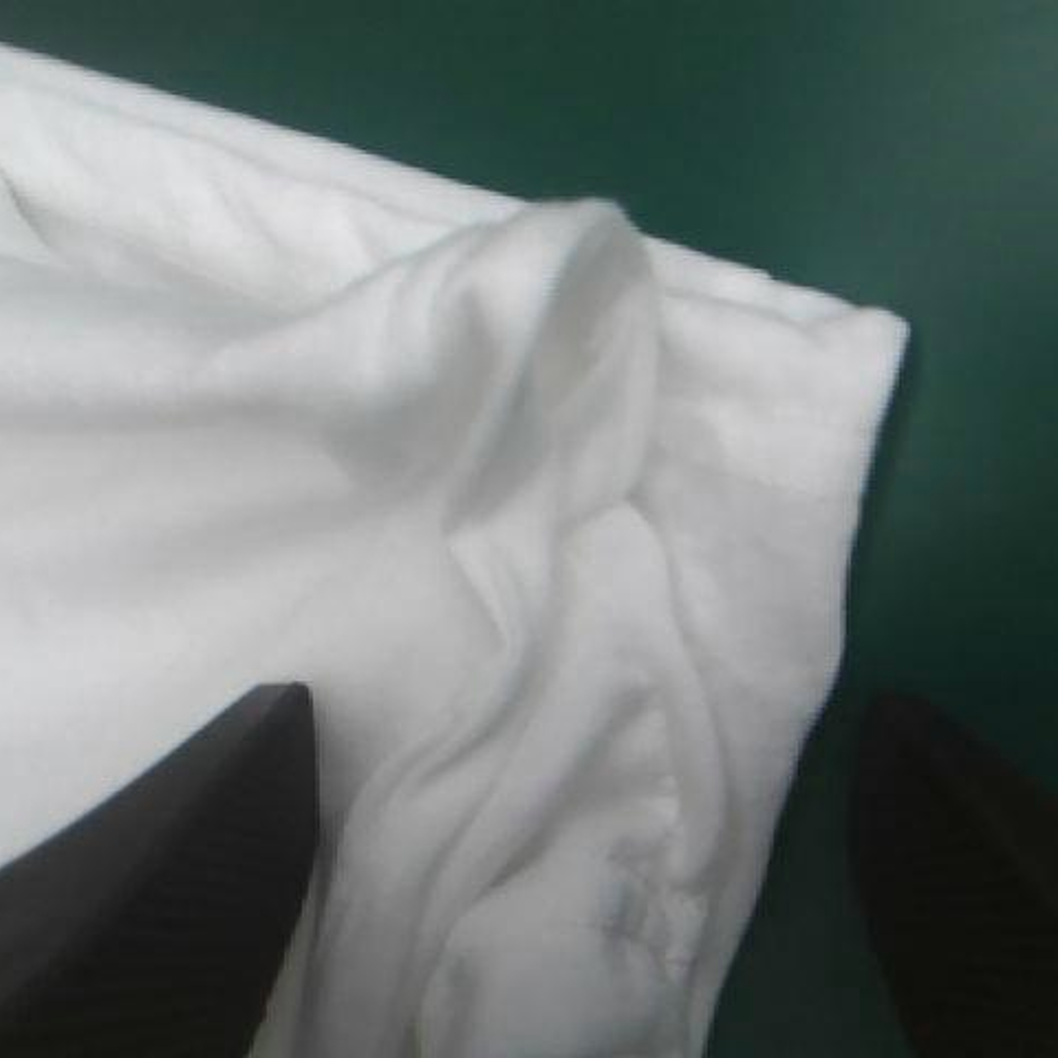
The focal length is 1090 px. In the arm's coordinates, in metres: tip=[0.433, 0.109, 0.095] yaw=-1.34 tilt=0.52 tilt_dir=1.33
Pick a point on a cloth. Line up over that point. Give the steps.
Cloth: at (252, 402)
Where the gripper would land: (586, 764)
Offset right in the image ≈ -0.039 m
Offset up in the image ≈ 0.039 m
Image right, in the arm's axes = (cos(yaw), sin(yaw)) = (cos(-1.34), sin(-1.34)) = (0.229, -0.973)
Image up, in the arm's axes = (-sin(yaw), cos(yaw)) = (0.973, 0.229)
Move = offset right × image right + offset up × image up = -0.039 × (0.229, -0.973) + 0.039 × (0.973, 0.229) = (0.029, 0.047) m
New position = tip + move = (0.433, 0.109) + (0.029, 0.047) = (0.462, 0.156) m
Length of the move = √(0.029² + 0.047²) = 0.055 m
Lined up before moving (within 0.02 m)? 0.055 ≥ 0.02, so no
